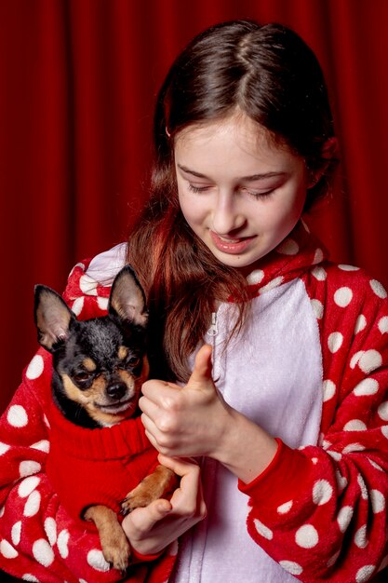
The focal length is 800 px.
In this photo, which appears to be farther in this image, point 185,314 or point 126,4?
point 126,4

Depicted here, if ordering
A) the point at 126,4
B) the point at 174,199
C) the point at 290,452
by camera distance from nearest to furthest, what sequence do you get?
the point at 290,452, the point at 174,199, the point at 126,4

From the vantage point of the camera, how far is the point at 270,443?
3.29 ft

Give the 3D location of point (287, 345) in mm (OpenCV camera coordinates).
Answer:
(139, 79, 1177)

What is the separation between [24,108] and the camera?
179 cm

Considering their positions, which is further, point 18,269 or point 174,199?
point 18,269

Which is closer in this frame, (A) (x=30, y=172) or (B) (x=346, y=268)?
(B) (x=346, y=268)

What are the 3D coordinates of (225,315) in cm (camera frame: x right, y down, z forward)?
(5, 4, 118)

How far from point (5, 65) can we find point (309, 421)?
1068 mm

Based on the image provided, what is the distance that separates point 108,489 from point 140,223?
0.44 metres

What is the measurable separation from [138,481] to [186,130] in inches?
18.4

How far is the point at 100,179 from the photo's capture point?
185cm

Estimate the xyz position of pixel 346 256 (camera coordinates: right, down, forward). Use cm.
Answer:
(37, -8, 193)

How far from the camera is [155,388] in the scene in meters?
0.97

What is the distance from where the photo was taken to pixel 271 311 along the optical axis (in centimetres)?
120

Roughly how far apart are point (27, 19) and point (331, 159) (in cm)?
92

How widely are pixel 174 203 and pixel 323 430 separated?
41cm

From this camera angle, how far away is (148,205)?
4.18 ft

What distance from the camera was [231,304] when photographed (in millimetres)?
1181

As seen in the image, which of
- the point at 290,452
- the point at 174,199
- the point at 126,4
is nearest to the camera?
the point at 290,452

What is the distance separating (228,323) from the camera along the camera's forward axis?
1173mm

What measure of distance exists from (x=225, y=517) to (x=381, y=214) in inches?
39.9

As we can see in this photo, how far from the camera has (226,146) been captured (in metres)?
1.00
